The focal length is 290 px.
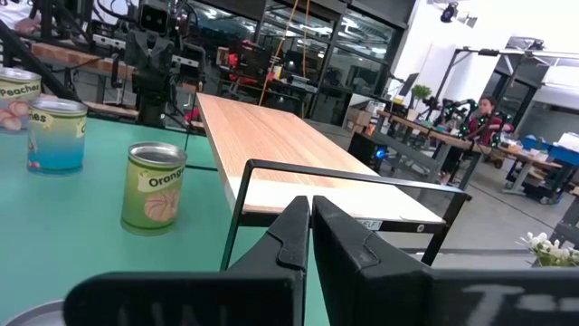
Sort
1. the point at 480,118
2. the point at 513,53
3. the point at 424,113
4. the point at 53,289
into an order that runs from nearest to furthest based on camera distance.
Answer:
the point at 53,289 < the point at 480,118 < the point at 424,113 < the point at 513,53

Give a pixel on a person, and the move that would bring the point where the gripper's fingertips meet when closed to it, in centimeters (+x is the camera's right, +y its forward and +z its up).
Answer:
(477, 116), offset (213.6, 319.5, 53.4)

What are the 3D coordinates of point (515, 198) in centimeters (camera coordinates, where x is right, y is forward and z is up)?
(344.8, 441.3, -55.6)

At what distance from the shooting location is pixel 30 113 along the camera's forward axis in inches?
15.21

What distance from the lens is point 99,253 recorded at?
306 mm

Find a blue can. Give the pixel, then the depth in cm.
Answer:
[56,134], 39.6 cm

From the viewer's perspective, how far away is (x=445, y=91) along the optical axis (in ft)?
15.825

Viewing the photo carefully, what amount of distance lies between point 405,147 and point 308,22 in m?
2.573

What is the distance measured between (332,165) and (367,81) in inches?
203.53

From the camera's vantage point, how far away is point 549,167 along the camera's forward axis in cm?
442.2

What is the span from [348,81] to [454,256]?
3500 mm

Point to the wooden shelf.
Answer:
(289,158)

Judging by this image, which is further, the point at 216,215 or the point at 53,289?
the point at 216,215

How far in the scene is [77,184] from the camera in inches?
16.01

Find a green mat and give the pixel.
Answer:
(81,245)

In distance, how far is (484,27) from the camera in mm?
4600

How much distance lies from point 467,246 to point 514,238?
2.940 ft

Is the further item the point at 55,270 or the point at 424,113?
the point at 424,113

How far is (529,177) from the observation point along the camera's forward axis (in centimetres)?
480.2

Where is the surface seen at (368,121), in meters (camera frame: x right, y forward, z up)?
(1.526, 5.533, 0.754)

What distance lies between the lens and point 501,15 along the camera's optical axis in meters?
4.510
